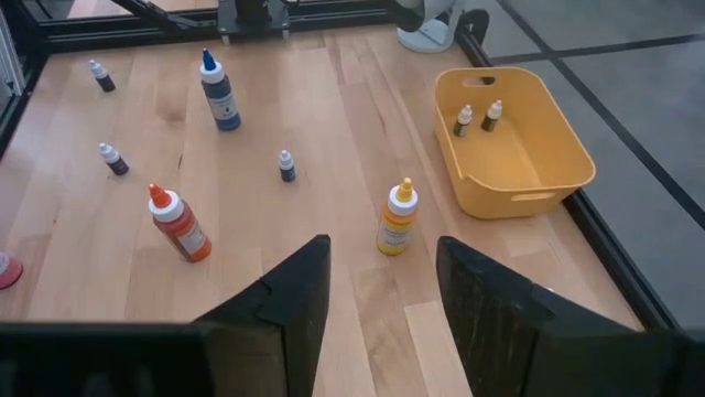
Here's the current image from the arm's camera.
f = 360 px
**Question:** Guess how far the surface at (382, 176) is from the lens.
A) 47 centimetres
B) 31 centimetres
C) 20 centimetres
**Answer:** A)

**Question:** Quick one: depth of the surface at (192, 23)?
A) 107 centimetres
B) 63 centimetres
**Answer:** B)

**Question:** Report the depth difference of the surface at (433, 31) with respect to the surface at (642, 357).
A) 117 centimetres
B) 226 centimetres
C) 61 centimetres
D) 31 centimetres
**Answer:** C)

**Question:** i need the depth for the surface at (570, 46)
A) 80 centimetres
B) 217 centimetres
C) 132 centimetres
**Answer:** B)

**Question:** Report the depth value at the surface at (334, 128).
A) 109 centimetres
B) 228 centimetres
C) 25 centimetres
D) 52 centimetres
**Answer:** D)

